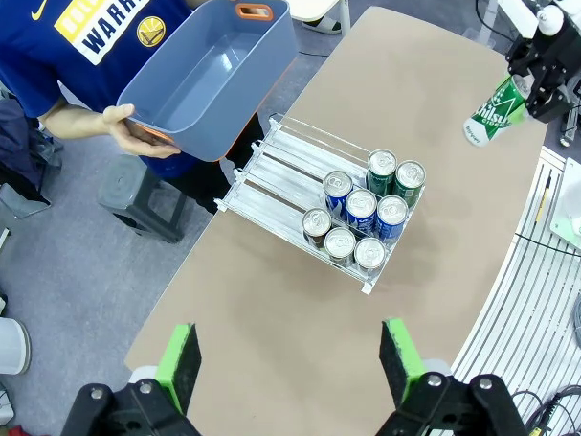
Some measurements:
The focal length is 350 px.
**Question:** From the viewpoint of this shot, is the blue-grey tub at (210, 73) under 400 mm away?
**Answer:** No.

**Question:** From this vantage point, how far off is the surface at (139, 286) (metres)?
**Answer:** 1.719

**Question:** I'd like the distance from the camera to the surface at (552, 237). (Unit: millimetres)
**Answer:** 714

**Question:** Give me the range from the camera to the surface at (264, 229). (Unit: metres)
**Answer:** 0.733

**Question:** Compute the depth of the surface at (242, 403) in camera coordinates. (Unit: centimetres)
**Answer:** 62.7

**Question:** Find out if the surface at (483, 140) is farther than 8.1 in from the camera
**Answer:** Yes.

